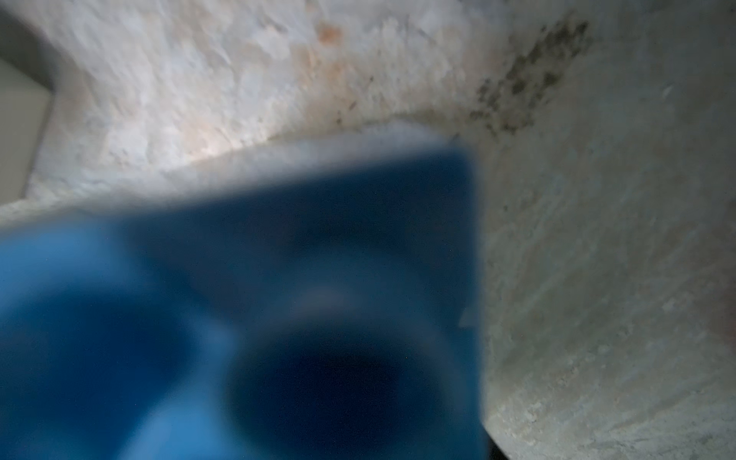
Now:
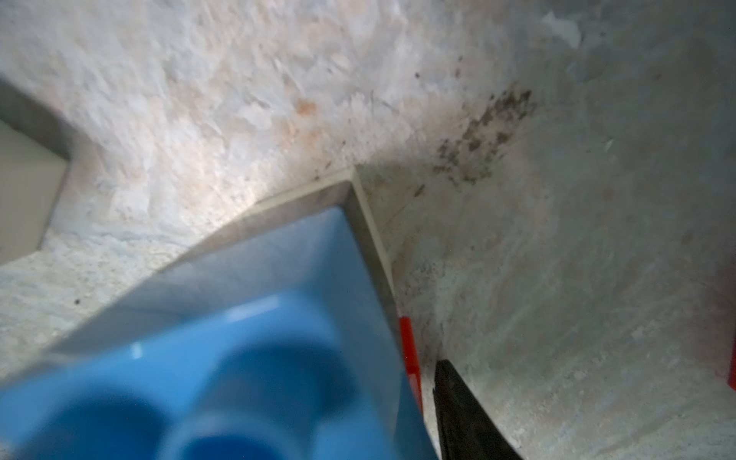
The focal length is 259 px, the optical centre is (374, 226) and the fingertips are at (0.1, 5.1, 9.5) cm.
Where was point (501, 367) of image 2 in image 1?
[524, 339]
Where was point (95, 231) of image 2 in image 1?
[86, 178]
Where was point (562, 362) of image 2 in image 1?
[587, 335]
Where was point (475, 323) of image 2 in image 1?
[501, 291]
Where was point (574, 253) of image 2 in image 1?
[613, 217]
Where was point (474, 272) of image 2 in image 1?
[505, 235]
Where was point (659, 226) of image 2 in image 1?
[708, 189]
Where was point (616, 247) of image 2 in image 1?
[659, 210]
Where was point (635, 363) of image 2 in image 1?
[661, 336]
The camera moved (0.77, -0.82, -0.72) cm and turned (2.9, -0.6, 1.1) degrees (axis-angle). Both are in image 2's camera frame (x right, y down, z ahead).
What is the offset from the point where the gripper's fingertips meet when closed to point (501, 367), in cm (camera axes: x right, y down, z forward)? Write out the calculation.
In image 1: (524, 339)
Lens distortion: small
With the camera's turn undone = (524, 339) rotated by (-2.9, 0.6, -1.1) degrees = (534, 353)
Disparity in x = 534 - 501 = 33 px
Pixels from centre = 534 - 374 = 160 px
Depth = (focal length * move right - pixels from centre * move ahead) / disparity = (259 * 0.77 - 160 * (-0.72)) / 33 = (199.43 - (-115.2)) / 33 = 314.63 / 33 = 9.5 cm
Right of the camera ≈ 4.7 cm
Down from the camera ≈ 4.8 cm
From the fingertips = (right, down, depth) - fingertips = (4.7, 4.8, 9.5) - (0.1, 5.1, 9.5) = (4.6, -0.3, 0.0) cm
Would the fingertips close on that exact spot? maybe
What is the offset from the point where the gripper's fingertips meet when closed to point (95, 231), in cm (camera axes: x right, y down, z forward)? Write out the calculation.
In image 1: (86, 178)
Lens distortion: small, but non-square pixels can throw off triangulation
Estimated depth ≈ 7.5 cm
Right of the camera = (x - centre x) * depth / focal length = (95 - 374) * 7.5 / 259 = -8.1 cm
Down from the camera = (y - centre y) * depth / focal length = (231 - 226) * 7.5 / 259 = 0.1 cm
From the fingertips = (right, down, depth) - fingertips = (-8.1, 0.1, 7.5) - (0.1, 5.1, 9.5) = (-8.2, -5.0, -2.0) cm
Would the fingertips close on that exact spot? no
